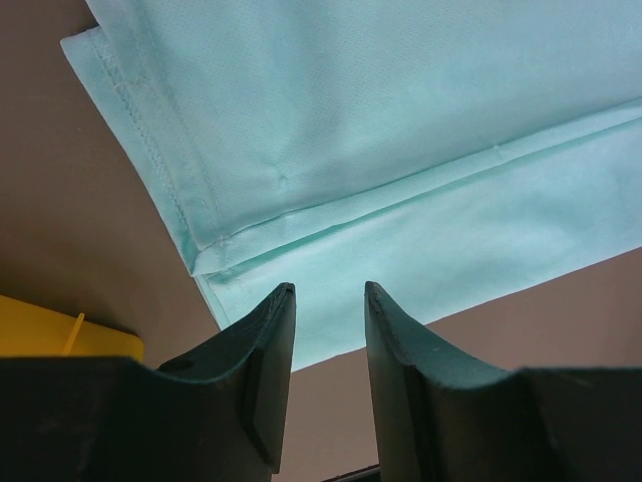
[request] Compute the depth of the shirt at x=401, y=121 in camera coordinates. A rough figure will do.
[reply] 8 in.
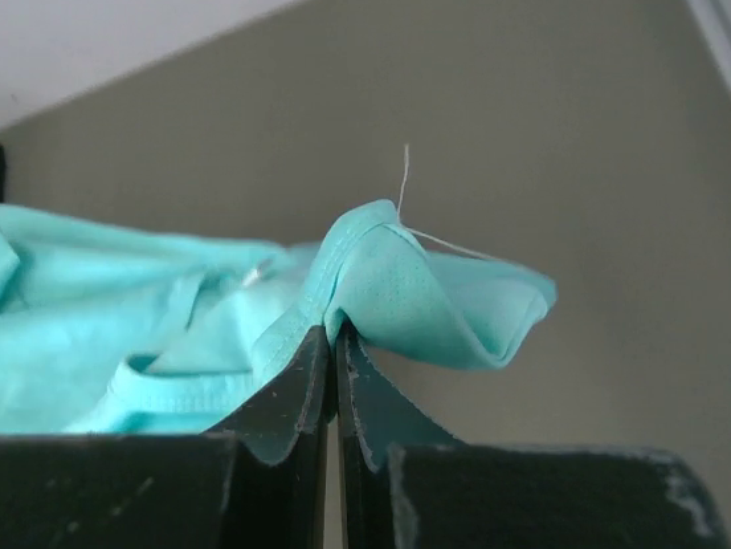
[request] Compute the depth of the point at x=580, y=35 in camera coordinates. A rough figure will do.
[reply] 20 in.
